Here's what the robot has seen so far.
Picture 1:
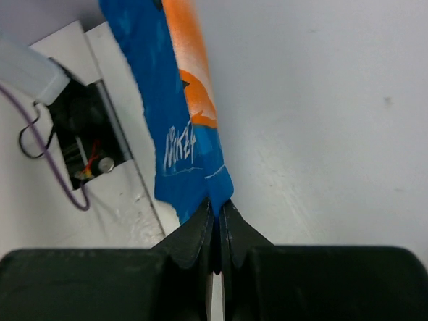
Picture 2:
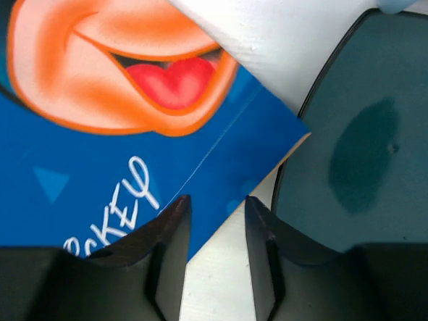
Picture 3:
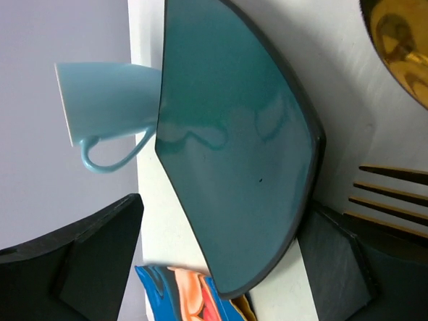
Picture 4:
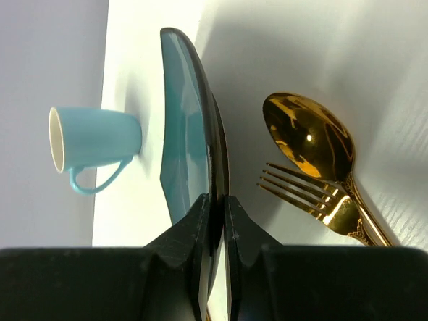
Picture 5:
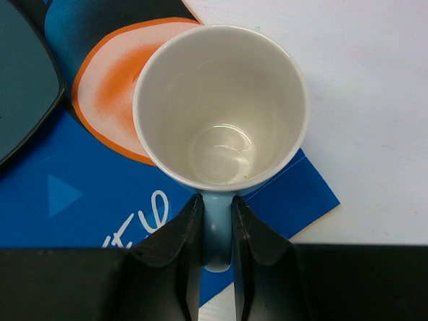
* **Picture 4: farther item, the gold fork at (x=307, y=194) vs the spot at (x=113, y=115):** the spot at (x=113, y=115)
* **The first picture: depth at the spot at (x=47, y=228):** 518mm
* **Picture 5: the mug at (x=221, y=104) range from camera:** 173mm
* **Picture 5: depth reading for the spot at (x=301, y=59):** 251mm
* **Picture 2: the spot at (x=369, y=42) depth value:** 191mm
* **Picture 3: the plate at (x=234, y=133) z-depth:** 174mm
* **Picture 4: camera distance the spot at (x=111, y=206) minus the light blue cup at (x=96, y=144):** 191mm
